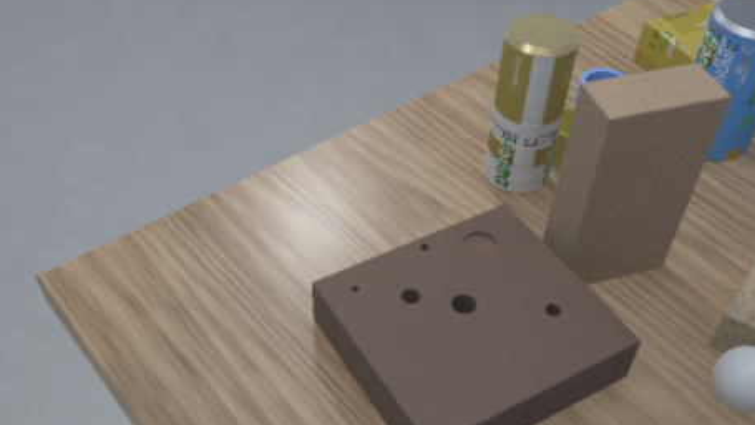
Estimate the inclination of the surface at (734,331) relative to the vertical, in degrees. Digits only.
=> 0
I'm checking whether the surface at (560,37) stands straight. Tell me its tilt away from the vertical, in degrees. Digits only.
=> 89
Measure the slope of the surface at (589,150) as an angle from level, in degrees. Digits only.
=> 90
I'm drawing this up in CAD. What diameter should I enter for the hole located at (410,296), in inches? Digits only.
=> 0.5
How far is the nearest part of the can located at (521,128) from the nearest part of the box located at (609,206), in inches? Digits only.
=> 2.5
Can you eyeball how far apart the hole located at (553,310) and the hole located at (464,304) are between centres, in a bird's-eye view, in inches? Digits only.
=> 2.3
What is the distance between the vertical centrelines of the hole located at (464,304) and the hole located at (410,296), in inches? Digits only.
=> 1.4
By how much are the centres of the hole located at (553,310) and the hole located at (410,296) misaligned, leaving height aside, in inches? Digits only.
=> 3.7
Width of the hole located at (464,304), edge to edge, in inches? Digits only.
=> 0.7
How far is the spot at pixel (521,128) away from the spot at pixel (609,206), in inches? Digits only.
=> 4.3
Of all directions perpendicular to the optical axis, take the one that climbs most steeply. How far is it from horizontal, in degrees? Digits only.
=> 47
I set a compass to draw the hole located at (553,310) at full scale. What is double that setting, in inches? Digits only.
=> 0.4
